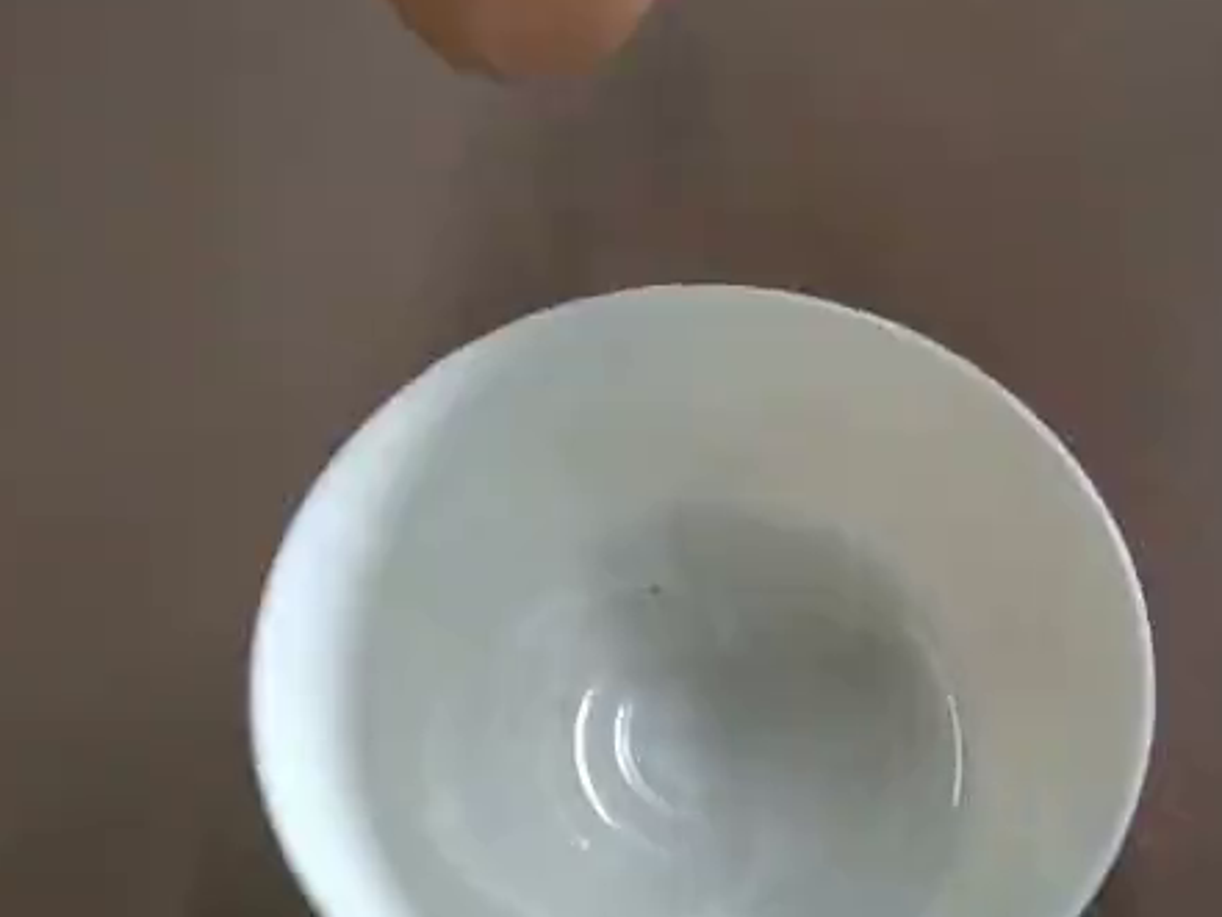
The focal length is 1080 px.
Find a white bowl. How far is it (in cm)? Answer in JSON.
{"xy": [705, 652], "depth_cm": 18.9}
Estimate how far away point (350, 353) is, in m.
0.221
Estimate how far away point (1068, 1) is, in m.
0.292
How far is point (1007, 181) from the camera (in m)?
0.256
